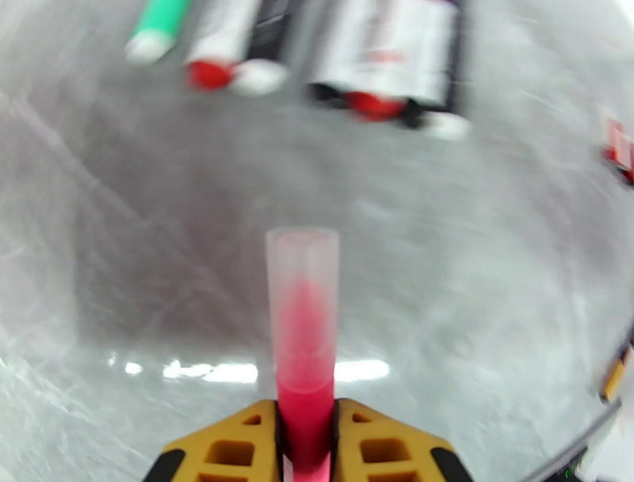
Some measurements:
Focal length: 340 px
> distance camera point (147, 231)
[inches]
4.2
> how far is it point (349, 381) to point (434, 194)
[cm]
8.9
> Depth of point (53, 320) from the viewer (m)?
0.101
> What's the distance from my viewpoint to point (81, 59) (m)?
0.087
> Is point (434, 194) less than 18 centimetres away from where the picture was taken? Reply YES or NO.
YES
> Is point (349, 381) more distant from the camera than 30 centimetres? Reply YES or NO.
NO
